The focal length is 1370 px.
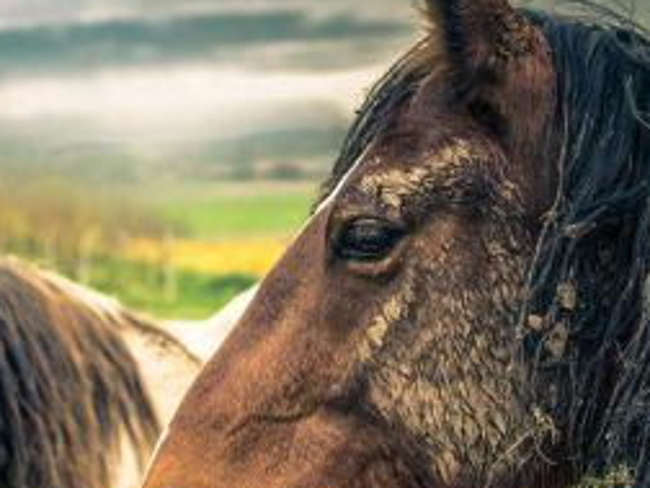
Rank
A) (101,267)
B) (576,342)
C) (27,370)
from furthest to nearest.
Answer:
(101,267)
(27,370)
(576,342)

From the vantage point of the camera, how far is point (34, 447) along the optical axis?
433 centimetres

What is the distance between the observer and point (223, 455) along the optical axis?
96.3 inches

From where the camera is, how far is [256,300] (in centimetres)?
255

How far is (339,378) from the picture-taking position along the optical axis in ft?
8.07

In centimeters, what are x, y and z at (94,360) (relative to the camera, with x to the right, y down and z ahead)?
(-77, 39, 457)

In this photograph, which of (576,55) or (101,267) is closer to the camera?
(576,55)

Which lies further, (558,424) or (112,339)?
(112,339)

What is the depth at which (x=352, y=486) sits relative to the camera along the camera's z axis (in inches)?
98.0

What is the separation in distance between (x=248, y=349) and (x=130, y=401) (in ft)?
7.16

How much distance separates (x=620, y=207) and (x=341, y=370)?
578mm

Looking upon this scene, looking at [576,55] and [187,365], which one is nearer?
[576,55]

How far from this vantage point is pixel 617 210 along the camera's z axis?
7.98 feet

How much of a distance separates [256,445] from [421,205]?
523mm

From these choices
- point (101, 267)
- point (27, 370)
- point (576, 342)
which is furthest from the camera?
point (101, 267)

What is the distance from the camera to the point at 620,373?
96.7 inches

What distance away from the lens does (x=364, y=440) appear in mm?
2475

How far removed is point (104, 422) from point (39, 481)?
297 mm

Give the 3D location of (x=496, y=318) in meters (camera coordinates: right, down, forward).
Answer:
(0.31, 0.13, 2.45)

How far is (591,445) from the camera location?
8.30 ft

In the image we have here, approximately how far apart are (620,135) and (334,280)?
579 millimetres

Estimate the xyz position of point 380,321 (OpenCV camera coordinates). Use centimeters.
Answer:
(10, 14, 245)

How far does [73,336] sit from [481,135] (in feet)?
7.82
